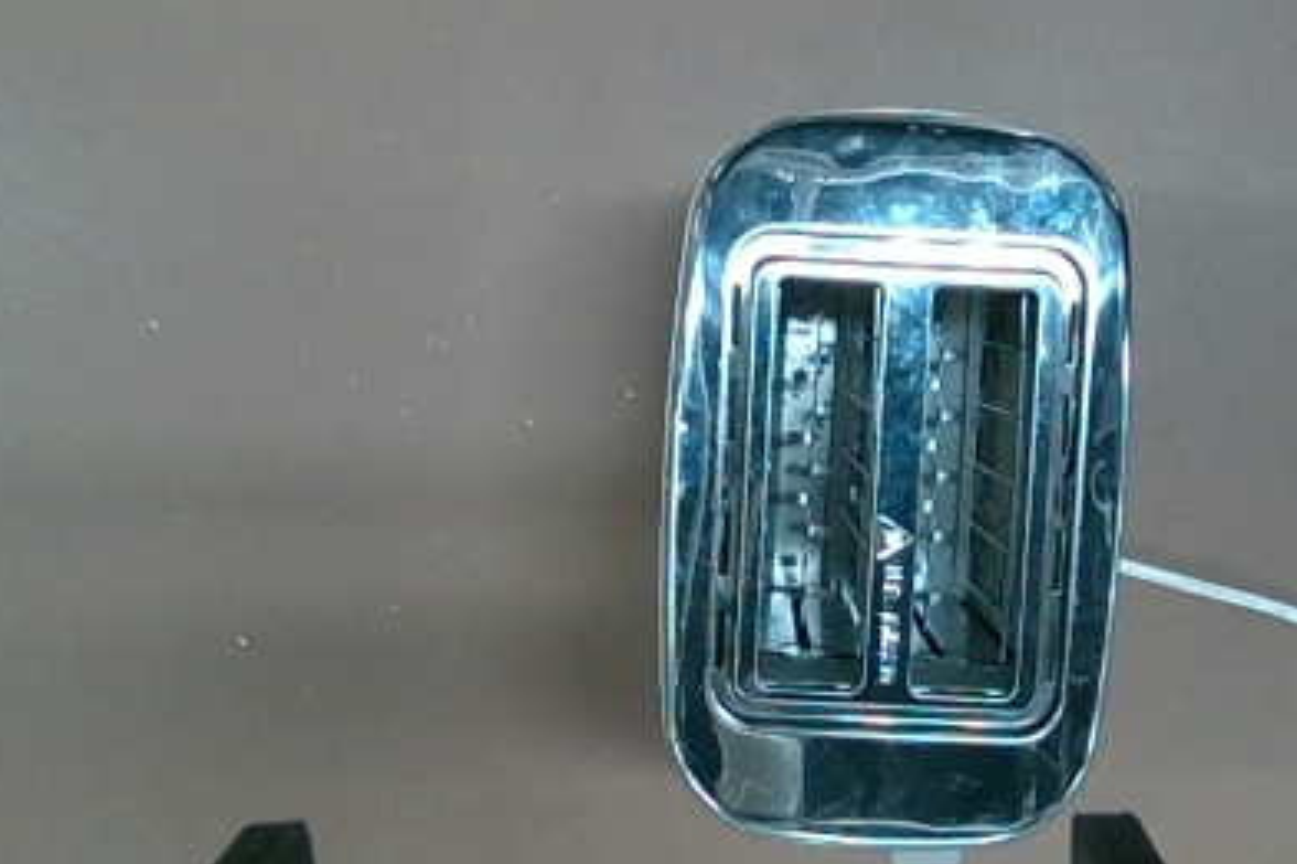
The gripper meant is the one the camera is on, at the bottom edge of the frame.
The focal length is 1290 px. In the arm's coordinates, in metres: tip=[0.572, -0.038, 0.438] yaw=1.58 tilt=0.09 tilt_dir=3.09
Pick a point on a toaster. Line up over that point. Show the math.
Toaster: pixel (898, 475)
Where the gripper would land: (735, 529)
Error right in the image ≈ 0.055 m
Error up in the image ≈ 0.017 m
Image right, in the arm's axes = (cos(yaw), sin(yaw)) = (cos(1.58), sin(1.58)) = (-0.009, 1.000)
Image up, in the arm's axes = (-sin(yaw), cos(yaw)) = (-1.000, -0.009)
Move = error right × image right + error up × image up = 0.055 × (-0.009, 1.000) + 0.017 × (-1.000, -0.009) = (-0.017, 0.055) m
Target = tip + move = (0.572, -0.038) + (-0.017, 0.055) = (0.555, 0.017) m
Length of the move = √((-0.017)² + 0.055²) = 0.058 m
Lined up already (within 0.02 m)? 0.058 ≥ 0.02, so no
